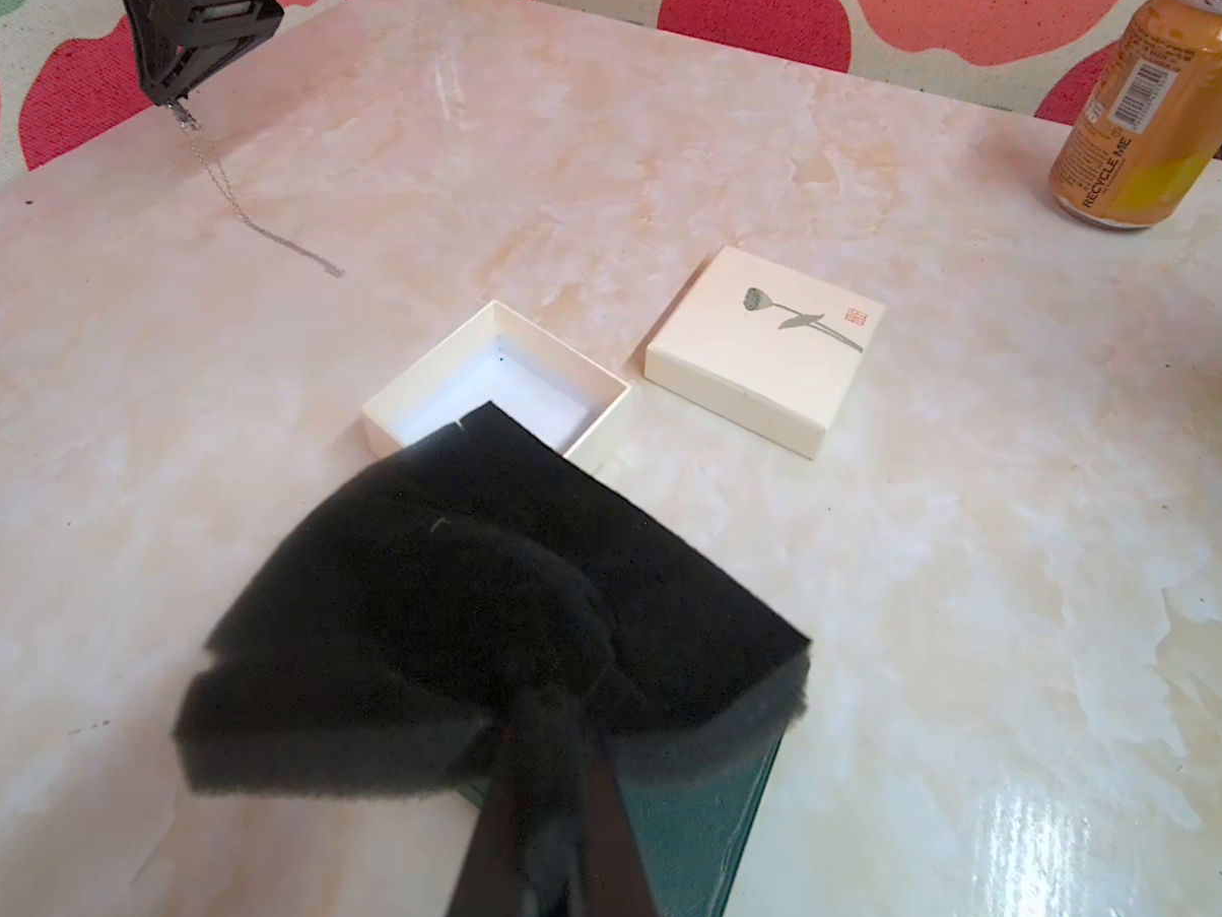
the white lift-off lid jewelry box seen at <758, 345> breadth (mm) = 87
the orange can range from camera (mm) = 327
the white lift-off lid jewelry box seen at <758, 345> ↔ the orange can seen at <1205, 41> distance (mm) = 256
